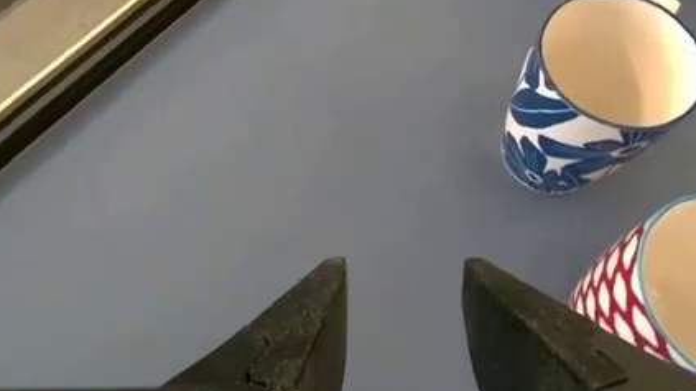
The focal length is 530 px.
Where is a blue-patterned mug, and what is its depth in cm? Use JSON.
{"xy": [611, 81], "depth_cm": 30.0}
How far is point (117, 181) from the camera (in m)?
0.345
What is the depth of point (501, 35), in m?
0.394
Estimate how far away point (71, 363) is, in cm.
30.3
